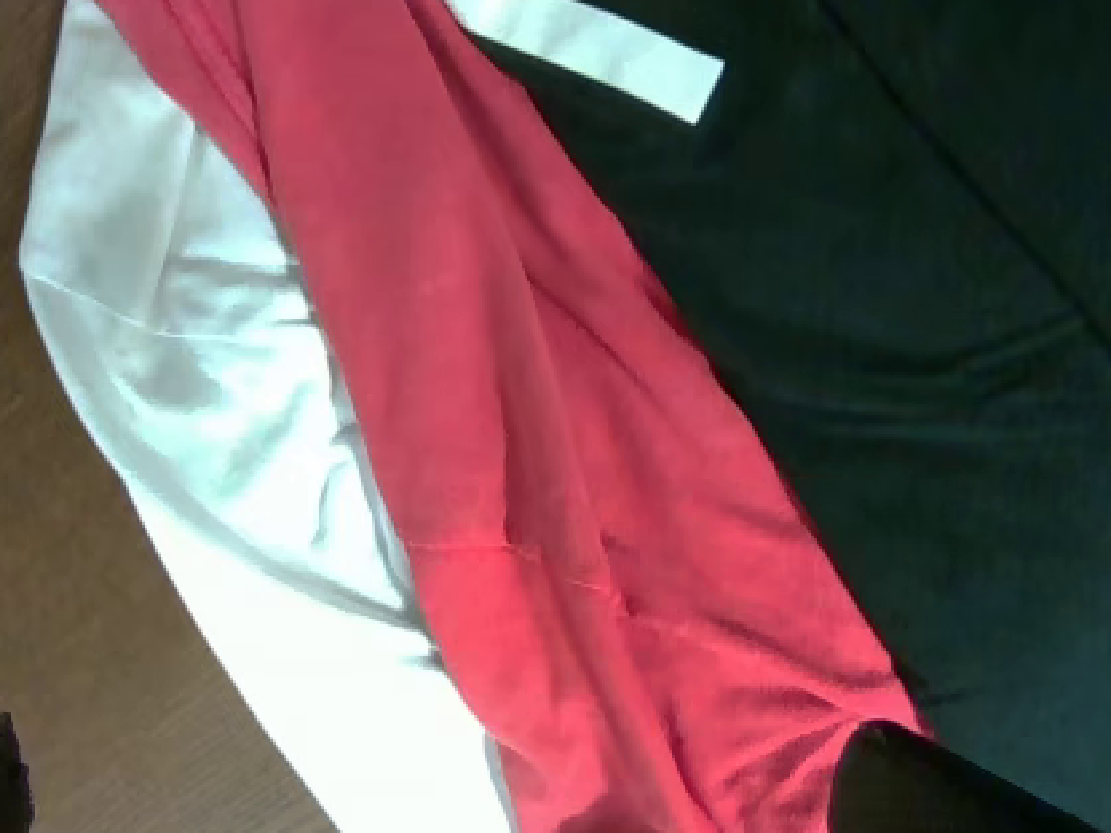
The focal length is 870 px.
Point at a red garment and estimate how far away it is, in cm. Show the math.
Location: (665, 660)
Edges: (380, 487), (681, 335)
Size in pixels = √((681 - 380)² + (487 - 335)²) = 337 px
Actual size ≈ 8.5 cm
Distance = focal length × actual size / size in pixels = 870 × 8.5 / 337 = 21.9 cm
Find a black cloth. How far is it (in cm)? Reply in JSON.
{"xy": [957, 220], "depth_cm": 19.8}
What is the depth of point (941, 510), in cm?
20.9
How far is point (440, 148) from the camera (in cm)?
21.2
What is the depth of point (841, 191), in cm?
20.2
